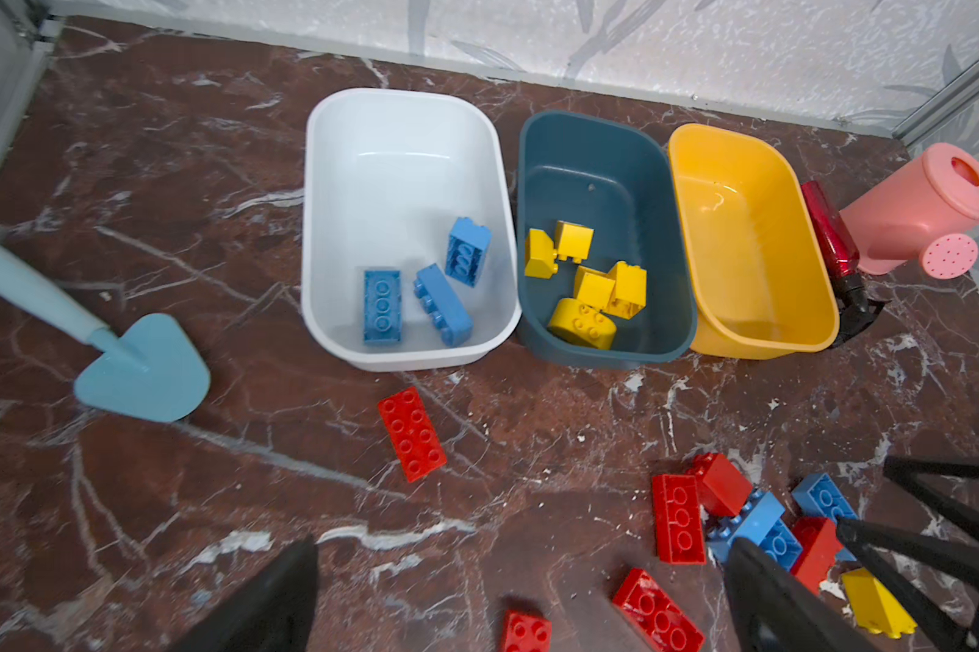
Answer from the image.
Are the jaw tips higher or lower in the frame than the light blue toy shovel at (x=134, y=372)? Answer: The jaw tips are lower in the frame.
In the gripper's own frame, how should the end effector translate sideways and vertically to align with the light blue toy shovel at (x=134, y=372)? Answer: Shift 283mm to the left and 75mm down.
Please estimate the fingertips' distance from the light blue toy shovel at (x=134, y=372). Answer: The gap is 356mm.
